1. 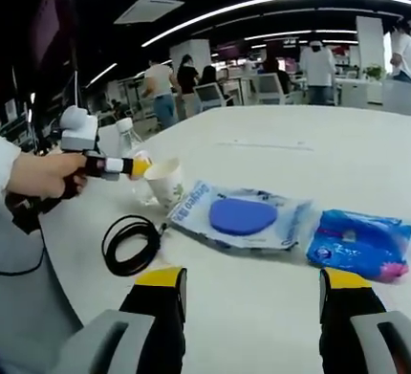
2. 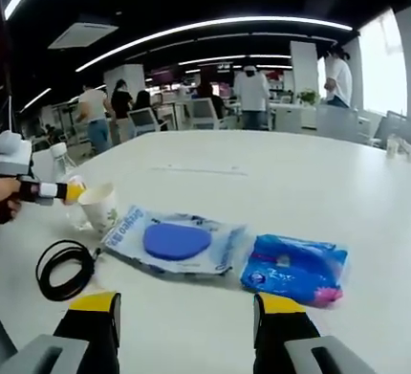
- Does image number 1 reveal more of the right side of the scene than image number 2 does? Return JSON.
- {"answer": "no"}
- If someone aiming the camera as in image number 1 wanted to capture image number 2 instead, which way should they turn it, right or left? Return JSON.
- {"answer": "right"}
